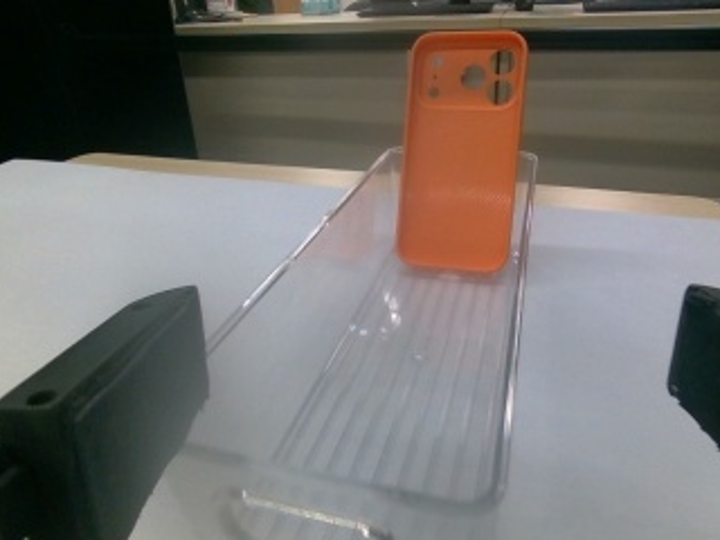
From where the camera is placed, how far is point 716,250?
0.325 metres

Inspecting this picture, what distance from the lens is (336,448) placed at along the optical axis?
0.213 metres

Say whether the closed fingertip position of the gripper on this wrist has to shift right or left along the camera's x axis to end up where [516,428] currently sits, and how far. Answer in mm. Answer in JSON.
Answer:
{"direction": "right", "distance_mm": 54}

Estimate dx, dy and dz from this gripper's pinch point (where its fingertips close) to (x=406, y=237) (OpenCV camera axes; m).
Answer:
(0.015, -0.031, 0.219)

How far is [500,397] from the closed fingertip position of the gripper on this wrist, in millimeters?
139

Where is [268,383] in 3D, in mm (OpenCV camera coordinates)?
(-37, 47, 205)

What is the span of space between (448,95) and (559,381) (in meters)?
0.194

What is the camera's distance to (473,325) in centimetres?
27.7

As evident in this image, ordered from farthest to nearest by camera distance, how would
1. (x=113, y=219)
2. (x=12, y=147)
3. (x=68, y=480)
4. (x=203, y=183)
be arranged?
(x=12, y=147) > (x=203, y=183) > (x=113, y=219) > (x=68, y=480)

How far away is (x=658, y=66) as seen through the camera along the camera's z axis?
123.2 centimetres

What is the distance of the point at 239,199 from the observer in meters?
0.469

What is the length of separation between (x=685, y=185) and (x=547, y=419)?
1.480m

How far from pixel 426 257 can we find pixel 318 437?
149 millimetres

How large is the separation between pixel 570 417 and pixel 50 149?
1282mm

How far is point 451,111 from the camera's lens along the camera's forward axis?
12.50 inches

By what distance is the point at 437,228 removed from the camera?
1.058 ft

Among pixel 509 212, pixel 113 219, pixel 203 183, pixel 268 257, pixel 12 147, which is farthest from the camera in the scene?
pixel 12 147

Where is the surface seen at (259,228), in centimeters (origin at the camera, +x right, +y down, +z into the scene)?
(-8.2, -3.5, 41.2)

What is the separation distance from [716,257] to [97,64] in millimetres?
1380

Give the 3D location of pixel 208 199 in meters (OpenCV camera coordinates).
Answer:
(-0.143, -0.067, 0.474)

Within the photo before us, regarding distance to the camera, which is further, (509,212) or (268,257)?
(268,257)

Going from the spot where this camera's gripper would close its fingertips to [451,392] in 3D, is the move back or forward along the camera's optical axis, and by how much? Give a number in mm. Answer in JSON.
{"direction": "forward", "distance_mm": 124}

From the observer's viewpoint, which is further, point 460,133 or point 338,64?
point 338,64

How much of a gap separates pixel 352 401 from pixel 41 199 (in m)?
0.437

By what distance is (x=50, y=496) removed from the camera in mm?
60

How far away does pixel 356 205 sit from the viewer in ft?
0.896

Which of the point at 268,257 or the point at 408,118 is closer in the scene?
the point at 408,118
